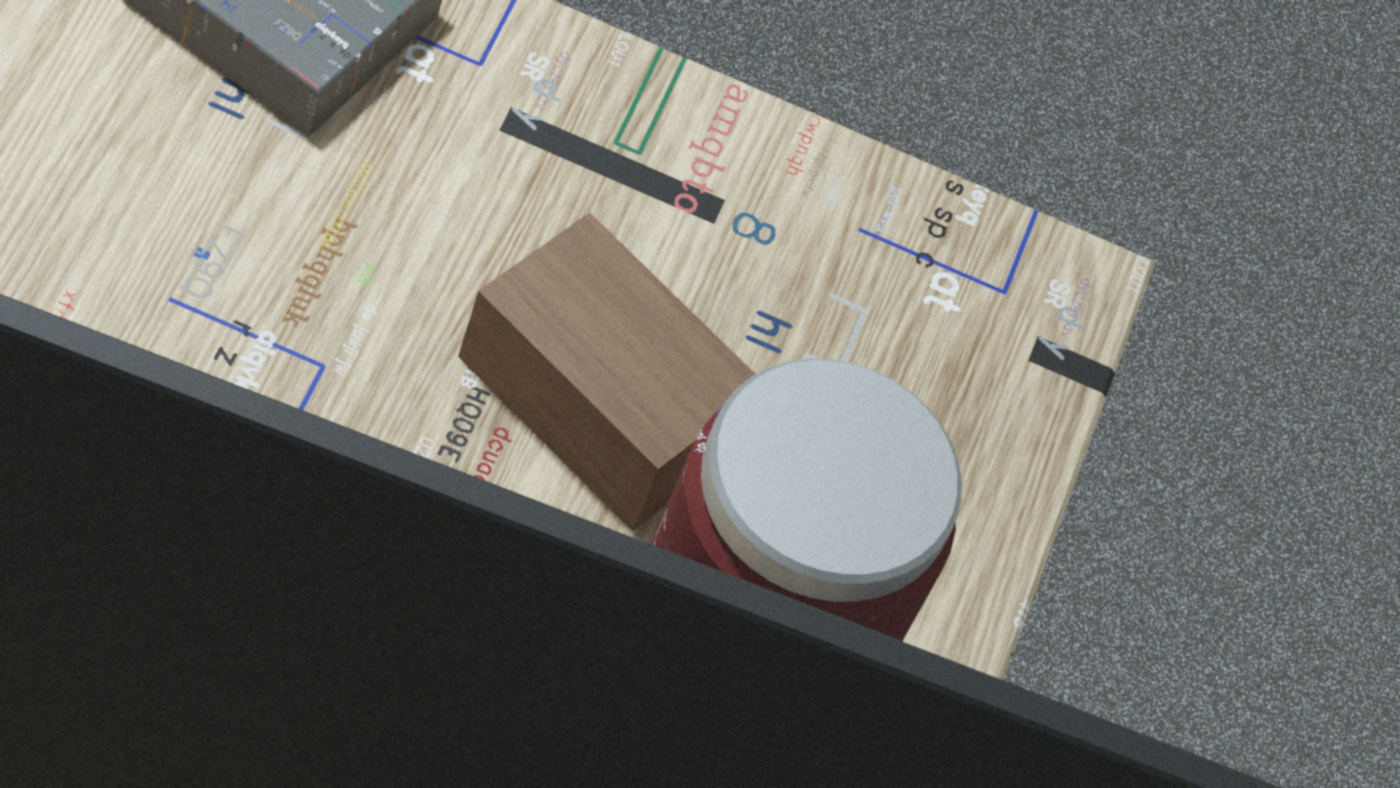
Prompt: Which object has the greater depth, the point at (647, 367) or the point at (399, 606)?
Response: The point at (647, 367)

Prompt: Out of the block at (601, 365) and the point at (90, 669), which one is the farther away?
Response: The block at (601, 365)

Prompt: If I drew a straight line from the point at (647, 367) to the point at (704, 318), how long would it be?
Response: 0.07 m

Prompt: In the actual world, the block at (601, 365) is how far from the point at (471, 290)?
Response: 0.08 m

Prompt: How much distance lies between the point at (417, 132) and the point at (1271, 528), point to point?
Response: 1.16 m

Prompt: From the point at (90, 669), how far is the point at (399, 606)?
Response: 0.10 m

